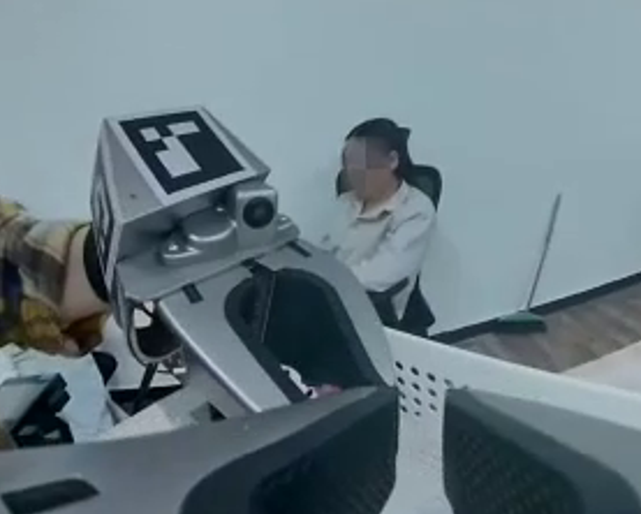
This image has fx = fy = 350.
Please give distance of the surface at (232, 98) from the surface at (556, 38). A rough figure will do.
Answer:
approx. 1.6 m
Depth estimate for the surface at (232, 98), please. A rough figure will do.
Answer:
approx. 1.4 m
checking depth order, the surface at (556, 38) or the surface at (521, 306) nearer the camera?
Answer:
the surface at (556, 38)
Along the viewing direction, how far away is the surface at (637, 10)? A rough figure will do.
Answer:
approx. 1.1 m
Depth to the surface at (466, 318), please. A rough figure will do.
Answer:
approx. 1.7 m
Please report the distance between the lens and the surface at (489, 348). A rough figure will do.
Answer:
approx. 1.6 m
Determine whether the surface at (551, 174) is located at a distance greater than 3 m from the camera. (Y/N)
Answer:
N
